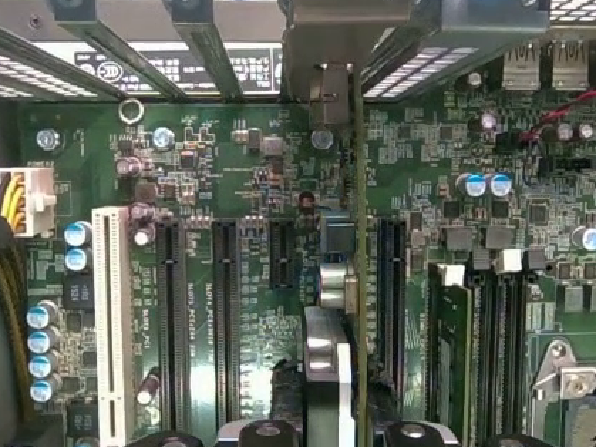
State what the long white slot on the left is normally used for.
Plugging in an expansion card.
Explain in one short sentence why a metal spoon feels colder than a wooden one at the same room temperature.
Metal conducts heat away from your hand faster than wood does.
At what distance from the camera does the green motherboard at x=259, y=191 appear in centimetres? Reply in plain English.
20.9 cm or so.
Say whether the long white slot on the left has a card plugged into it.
No, it's empty.
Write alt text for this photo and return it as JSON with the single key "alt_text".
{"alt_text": "View inside a computer case, showing a green circuit board with expansion slots, capacitors and an upright card, with gripper parts at the bottom edge."}
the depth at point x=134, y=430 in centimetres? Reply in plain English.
Close to 21.1 cm.
